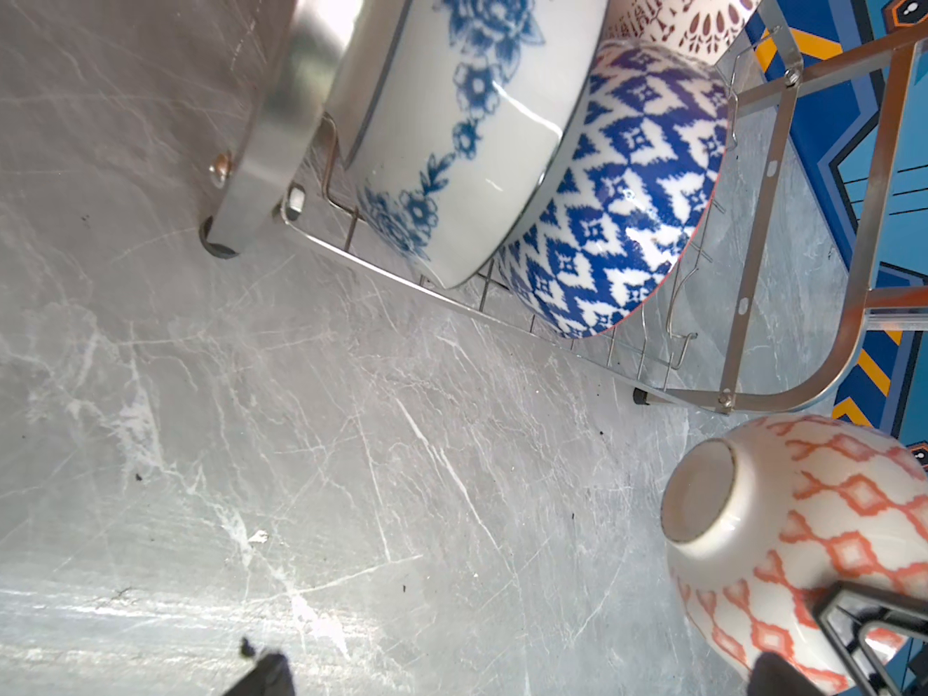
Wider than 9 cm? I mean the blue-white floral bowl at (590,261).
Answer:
nope
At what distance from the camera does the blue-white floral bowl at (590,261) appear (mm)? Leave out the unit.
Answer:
172
